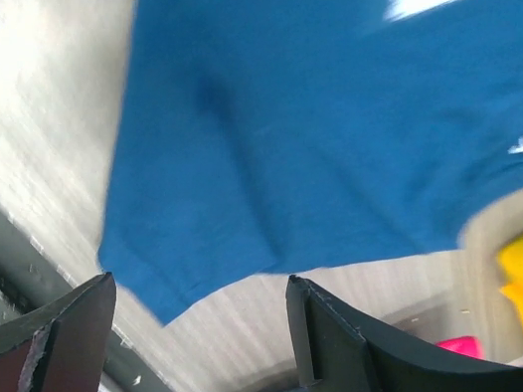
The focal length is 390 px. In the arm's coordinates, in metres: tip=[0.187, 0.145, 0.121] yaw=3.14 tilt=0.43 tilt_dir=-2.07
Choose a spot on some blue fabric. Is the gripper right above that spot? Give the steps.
Blue fabric: at (301, 133)
Spot straight below the gripper: (168, 186)
Offset right in the image ≈ 0.083 m
Offset up in the image ≈ 0.028 m
Image right, in the arm's axes = (cos(yaw), sin(yaw)) = (cos(3.14), sin(3.14)) = (-1.000, 0.002)
Image up, in the arm's axes = (-sin(yaw), cos(yaw)) = (-0.002, -1.000)
Move = offset right × image right + offset up × image up = 0.083 × (-1.000, 0.002) + 0.028 × (-0.002, -1.000) = (-0.083, -0.028) m
New position = tip + move = (0.187, 0.145) + (-0.083, -0.028) = (0.104, 0.117) m
Length of the move = √((-0.083)² + (-0.028)²) = 0.088 m
Lined up (within 0.02 m)? 0.088 ≥ 0.02, so no
